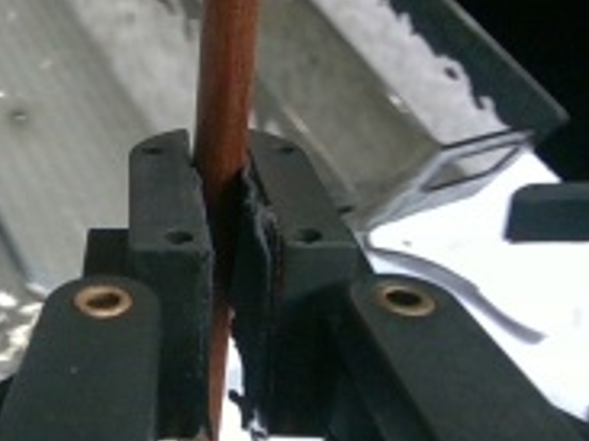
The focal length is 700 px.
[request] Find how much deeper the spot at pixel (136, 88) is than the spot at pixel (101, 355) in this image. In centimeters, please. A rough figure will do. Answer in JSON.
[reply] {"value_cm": 31}
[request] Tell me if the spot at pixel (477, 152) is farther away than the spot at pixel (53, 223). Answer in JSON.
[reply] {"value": true}
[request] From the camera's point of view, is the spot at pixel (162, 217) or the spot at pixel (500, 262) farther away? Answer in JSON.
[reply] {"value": "spot at pixel (500, 262)"}
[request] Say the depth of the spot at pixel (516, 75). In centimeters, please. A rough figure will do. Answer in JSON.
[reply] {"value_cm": 49}
